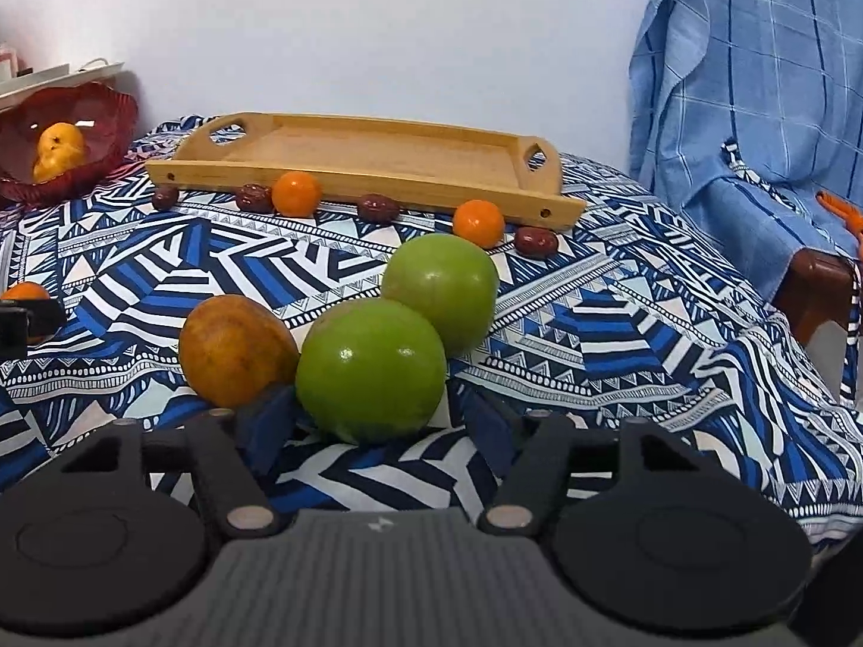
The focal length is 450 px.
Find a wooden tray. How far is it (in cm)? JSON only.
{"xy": [349, 144], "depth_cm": 48.6}
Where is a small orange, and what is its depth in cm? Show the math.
Position in the image: (296, 192)
Endpoints: (271, 194), (321, 194)
Size in the image = 321 - 271 = 50 px
True size ~ 3.7 cm
Distance from the camera = focal length * true size / size in the image = 450 * 3.7 / 50 = 33.3 cm
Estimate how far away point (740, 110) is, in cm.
50.0
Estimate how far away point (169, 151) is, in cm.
51.9
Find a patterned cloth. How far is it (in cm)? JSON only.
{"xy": [636, 321], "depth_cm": 24.0}
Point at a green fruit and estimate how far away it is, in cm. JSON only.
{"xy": [372, 367], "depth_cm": 12.5}
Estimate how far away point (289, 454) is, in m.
0.147
